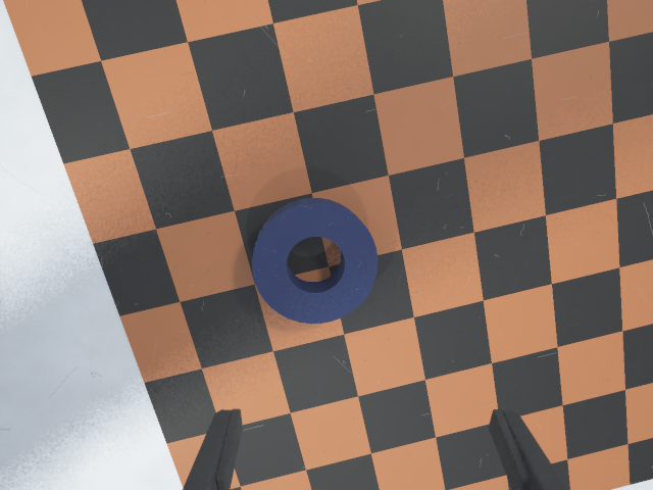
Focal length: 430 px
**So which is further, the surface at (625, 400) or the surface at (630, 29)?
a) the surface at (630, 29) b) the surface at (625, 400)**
b) the surface at (625, 400)

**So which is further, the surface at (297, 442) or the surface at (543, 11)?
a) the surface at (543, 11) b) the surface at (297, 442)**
b) the surface at (297, 442)

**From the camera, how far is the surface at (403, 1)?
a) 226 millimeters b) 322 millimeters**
a) 226 millimeters

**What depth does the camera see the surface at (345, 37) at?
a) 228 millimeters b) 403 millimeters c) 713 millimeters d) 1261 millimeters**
a) 228 millimeters

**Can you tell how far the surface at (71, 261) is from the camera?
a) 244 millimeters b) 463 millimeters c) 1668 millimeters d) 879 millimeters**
a) 244 millimeters

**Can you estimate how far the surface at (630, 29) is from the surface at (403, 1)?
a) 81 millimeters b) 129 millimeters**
b) 129 millimeters

